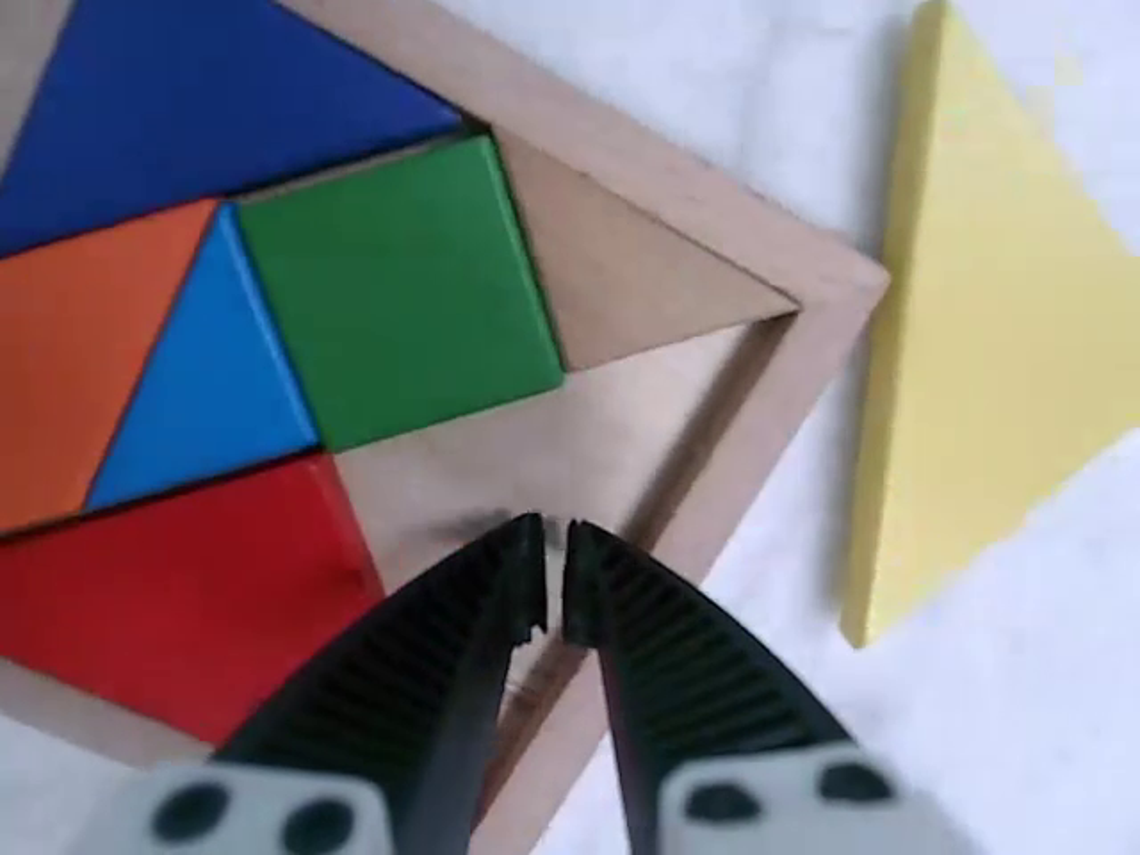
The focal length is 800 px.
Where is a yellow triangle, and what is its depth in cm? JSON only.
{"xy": [998, 339], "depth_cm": 12.0}
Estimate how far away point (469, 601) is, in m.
0.109
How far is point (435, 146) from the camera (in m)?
0.109
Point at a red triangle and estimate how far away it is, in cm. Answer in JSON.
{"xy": [170, 597], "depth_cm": 12.3}
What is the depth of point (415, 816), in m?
0.078
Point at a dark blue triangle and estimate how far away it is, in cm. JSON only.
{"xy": [196, 98], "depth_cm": 10.6}
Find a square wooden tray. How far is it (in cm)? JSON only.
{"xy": [802, 339], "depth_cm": 11.6}
